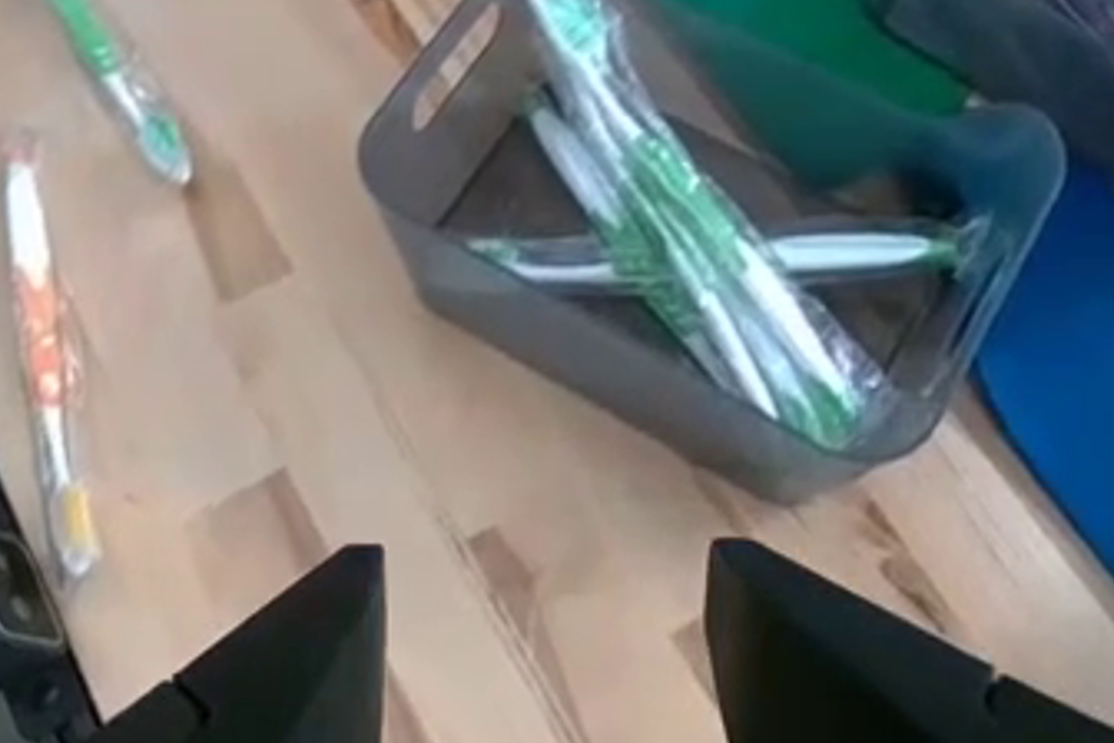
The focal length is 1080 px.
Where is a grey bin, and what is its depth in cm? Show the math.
Pixel: (813, 150)
Edge pixels: (590, 396), (767, 51)
Size in pixels = sqrt((767 - 590)^2 + (396 - 51)^2) = 388 px
Actual size ≈ 14.3 cm
Distance = focal length * actual size / size in pixels = 1080 * 14.3 / 388 = 39.8 cm
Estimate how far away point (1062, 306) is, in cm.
39.8
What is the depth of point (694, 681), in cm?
36.3
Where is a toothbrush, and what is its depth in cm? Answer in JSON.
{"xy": [97, 48], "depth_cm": 46.0}
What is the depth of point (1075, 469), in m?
0.38
